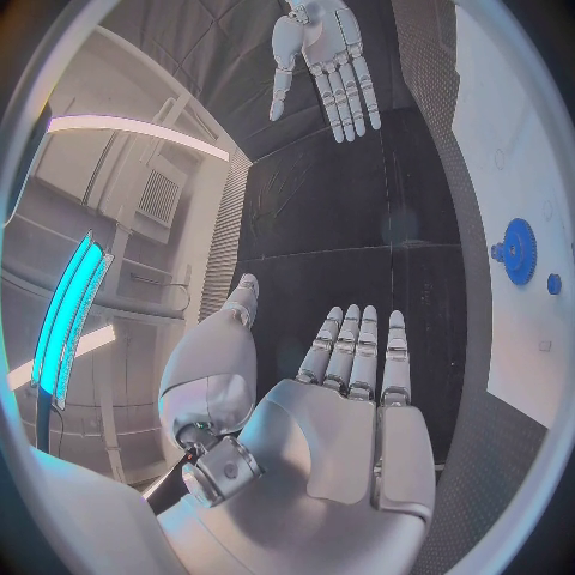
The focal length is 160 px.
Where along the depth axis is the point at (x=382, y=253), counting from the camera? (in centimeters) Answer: 58.1 centimeters.
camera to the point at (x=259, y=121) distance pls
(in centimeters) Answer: 90.0 centimeters.
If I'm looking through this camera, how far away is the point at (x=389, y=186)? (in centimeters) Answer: 64.3 centimeters.
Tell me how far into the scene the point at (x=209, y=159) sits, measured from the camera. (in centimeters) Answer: 169.3 centimeters.
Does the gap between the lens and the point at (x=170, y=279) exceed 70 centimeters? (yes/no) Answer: Yes.
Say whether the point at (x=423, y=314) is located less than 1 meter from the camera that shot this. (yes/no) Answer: Yes.
